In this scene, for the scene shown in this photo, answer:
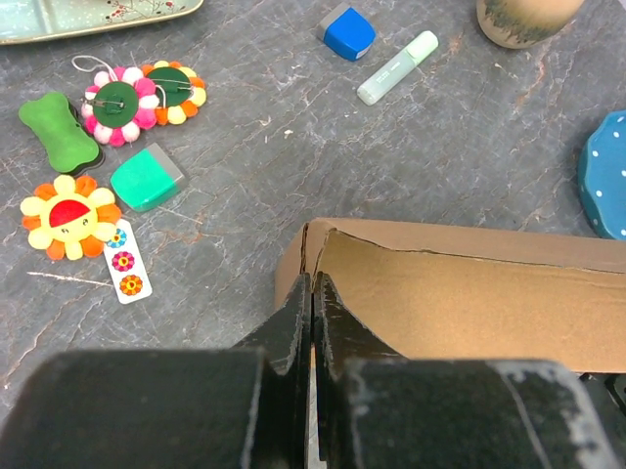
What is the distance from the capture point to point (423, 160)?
39.7 cm

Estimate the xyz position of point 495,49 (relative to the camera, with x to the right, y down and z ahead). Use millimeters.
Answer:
(210, -221, 450)

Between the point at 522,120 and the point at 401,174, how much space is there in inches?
6.68

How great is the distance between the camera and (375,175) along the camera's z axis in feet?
1.258

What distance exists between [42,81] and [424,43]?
378mm

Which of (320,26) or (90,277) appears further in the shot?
(320,26)

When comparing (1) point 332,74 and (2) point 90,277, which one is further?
(1) point 332,74

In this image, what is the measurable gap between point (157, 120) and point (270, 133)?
0.337ft

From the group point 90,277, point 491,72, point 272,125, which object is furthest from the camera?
point 491,72

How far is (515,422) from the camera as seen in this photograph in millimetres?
30

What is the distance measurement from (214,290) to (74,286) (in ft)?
0.368

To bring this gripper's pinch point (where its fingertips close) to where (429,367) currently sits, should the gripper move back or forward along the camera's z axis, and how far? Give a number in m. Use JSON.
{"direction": "back", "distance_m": 0.116}

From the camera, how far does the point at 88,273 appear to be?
1.037 ft

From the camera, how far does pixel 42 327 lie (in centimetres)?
30.1

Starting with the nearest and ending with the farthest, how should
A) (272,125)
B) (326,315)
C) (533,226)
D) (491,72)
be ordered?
(326,315), (272,125), (533,226), (491,72)

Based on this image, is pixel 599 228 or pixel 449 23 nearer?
pixel 599 228

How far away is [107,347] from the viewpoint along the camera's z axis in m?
0.306

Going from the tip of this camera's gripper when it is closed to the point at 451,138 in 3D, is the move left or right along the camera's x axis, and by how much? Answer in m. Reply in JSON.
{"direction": "right", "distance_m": 0.144}

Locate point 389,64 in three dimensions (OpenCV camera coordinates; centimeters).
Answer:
(7.5, -17.9, 40.0)

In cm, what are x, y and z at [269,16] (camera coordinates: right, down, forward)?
(-5.3, -23.4, 40.5)

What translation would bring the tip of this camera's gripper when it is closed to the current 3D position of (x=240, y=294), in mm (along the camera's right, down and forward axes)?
(-67, 33, 184)

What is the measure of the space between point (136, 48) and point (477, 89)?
36.4 cm

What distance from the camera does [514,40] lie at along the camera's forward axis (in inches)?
16.48

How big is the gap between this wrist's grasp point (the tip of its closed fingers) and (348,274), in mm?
20

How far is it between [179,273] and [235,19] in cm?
27.0

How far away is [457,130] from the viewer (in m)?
0.414

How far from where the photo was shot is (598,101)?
460 millimetres
